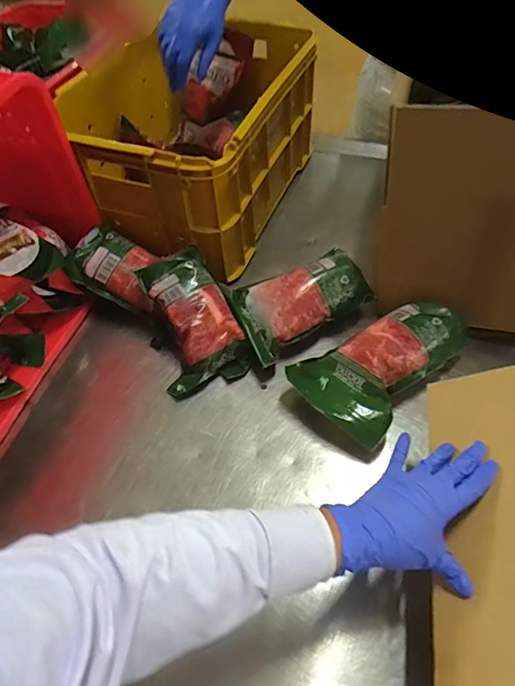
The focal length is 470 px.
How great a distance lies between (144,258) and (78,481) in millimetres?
358

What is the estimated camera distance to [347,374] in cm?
63.9

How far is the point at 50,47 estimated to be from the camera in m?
1.075

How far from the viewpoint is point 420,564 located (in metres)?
0.393

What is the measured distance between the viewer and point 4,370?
0.719 metres

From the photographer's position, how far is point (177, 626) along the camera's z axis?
0.320 metres

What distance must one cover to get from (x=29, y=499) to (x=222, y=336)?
34.6 centimetres

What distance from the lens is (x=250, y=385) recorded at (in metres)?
0.707

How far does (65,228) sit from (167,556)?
0.704 meters

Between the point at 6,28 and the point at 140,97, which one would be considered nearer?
the point at 140,97

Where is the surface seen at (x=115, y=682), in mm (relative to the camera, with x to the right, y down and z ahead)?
(-88, 211, 290)

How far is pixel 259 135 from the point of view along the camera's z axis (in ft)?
2.529

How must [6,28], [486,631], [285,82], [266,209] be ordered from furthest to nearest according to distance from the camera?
[6,28], [266,209], [285,82], [486,631]

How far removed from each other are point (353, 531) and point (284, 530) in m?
0.059

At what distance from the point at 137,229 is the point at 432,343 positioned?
1.721 ft

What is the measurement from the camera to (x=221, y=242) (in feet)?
2.482

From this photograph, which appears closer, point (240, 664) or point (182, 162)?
point (240, 664)

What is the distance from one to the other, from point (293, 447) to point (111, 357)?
339 millimetres

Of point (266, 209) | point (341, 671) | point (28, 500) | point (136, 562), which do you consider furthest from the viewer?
point (266, 209)

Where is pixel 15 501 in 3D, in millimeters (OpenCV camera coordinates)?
(-332, 217, 641)

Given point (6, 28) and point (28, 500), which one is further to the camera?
point (6, 28)

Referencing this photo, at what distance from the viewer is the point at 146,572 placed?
0.304 m

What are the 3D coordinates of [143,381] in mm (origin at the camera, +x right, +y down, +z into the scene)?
(-177, 60, 724)
